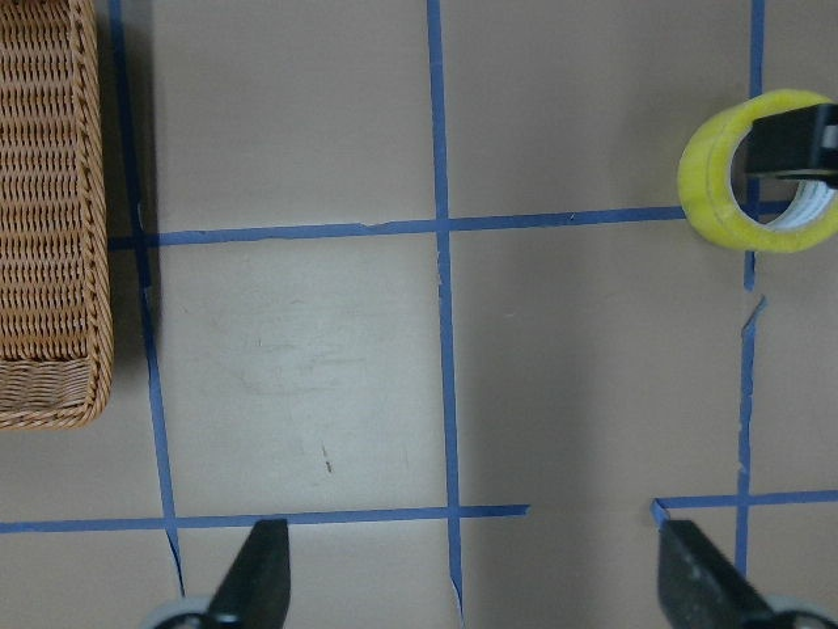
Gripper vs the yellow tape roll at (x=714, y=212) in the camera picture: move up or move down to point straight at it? up
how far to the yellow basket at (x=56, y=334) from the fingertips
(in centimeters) 43.8
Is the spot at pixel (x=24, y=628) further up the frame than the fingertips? no
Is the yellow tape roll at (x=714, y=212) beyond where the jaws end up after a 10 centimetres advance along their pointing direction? yes
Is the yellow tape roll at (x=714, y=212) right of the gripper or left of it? right
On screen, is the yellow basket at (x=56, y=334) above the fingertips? yes
